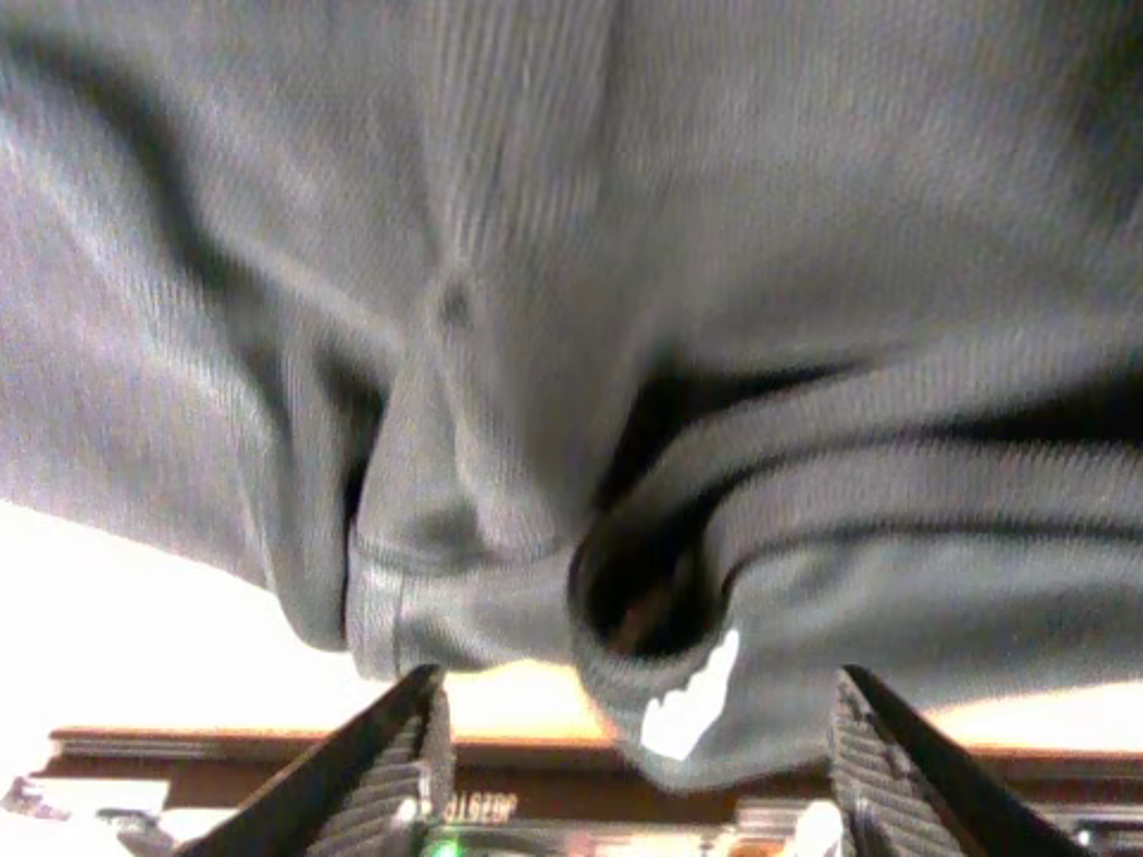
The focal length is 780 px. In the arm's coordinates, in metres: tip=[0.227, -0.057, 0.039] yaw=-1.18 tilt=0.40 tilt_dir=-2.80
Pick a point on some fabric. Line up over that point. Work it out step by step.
Fabric: pixel (860, 308)
Going straight down, the gripper lands at: (651, 414)
Offset right in the picture ≈ 0.030 m
Offset up in the picture ≈ 0.022 m
Picture right, in the arm's axes = (cos(yaw), sin(yaw)) = (cos(-1.18), sin(-1.18)) = (0.381, -0.925)
Picture up, in the arm's axes = (-sin(yaw), cos(yaw)) = (0.925, 0.381)
Move = offset right × picture right + offset up × picture up = 0.030 × (0.381, -0.925) + 0.022 × (0.925, 0.381) = (0.032, -0.019) m
Target = tip + move = (0.227, -0.057) + (0.032, -0.019) = (0.259, -0.076) m
Distance to move = √(0.032² + (-0.019)²) = 0.037 m
Lined up to begin with (within 0.02 m)? 0.037 ≥ 0.02, so no
